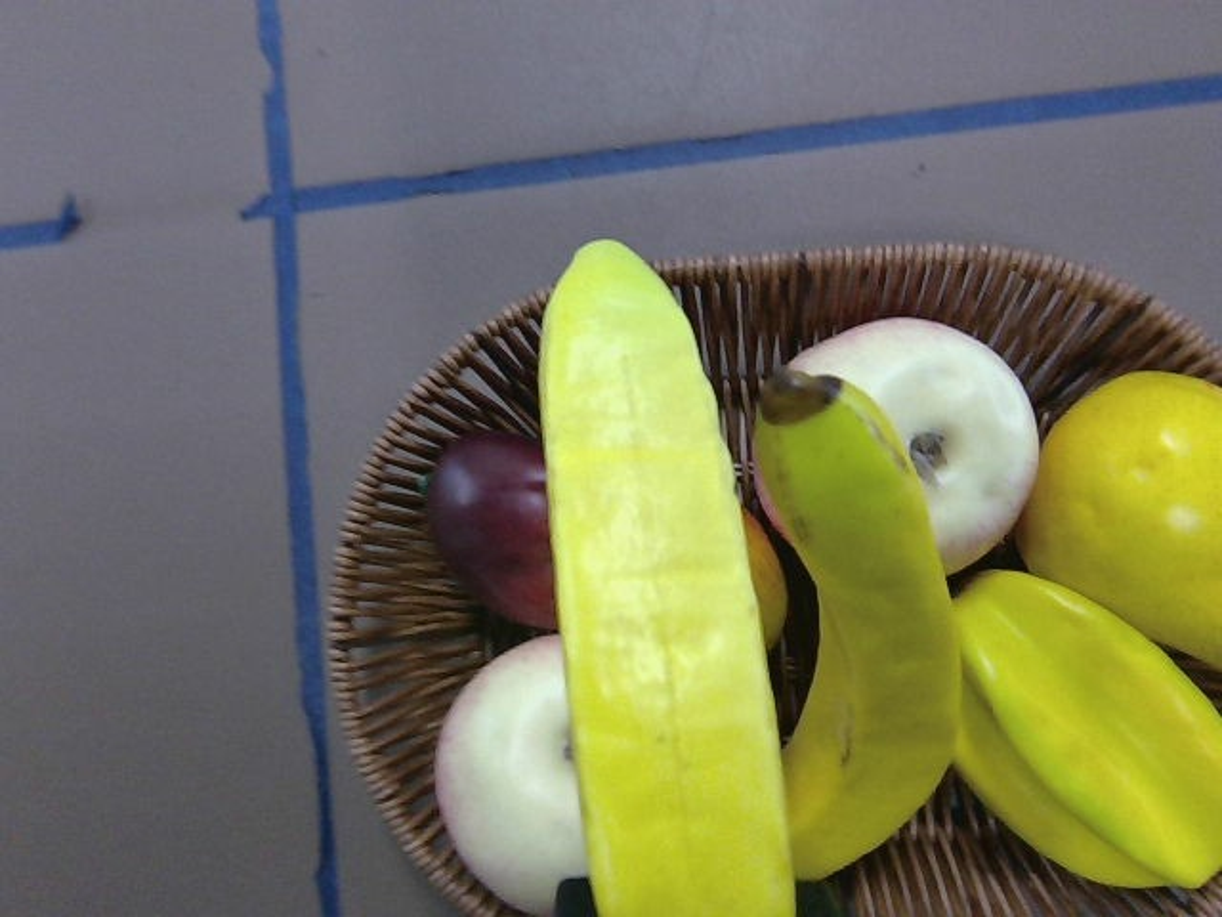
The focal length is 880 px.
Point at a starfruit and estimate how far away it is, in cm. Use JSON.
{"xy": [1081, 725], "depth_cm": 24.2}
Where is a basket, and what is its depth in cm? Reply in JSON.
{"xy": [411, 516], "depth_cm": 30.1}
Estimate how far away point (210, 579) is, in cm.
33.9
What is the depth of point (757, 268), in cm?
28.1
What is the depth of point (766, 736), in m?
0.111
